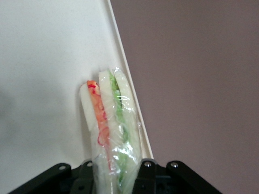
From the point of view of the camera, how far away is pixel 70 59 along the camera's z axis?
186 millimetres

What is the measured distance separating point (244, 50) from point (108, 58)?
0.836 ft

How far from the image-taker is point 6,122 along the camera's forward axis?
6.30 inches

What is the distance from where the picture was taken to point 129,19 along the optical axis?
0.214 metres

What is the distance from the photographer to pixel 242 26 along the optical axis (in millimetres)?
288

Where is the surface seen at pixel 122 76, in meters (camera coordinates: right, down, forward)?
(-0.009, -0.021, 0.160)

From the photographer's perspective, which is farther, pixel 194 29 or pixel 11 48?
pixel 194 29

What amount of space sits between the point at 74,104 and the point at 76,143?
0.045 metres

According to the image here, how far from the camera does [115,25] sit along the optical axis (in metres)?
0.207

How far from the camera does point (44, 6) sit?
0.180 m

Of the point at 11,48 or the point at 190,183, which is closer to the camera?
the point at 190,183

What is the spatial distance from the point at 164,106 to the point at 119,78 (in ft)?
0.302

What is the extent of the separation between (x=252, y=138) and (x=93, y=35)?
31.3cm

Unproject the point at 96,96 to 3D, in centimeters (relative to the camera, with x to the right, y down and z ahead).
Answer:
(-3.4, -0.1, 15.0)

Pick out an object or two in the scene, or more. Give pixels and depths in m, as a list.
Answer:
- sandwich (111, 125): 0.129 m

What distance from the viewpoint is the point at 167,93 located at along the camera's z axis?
0.224 meters

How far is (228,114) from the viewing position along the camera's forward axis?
26.0 cm

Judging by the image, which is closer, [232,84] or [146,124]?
[146,124]
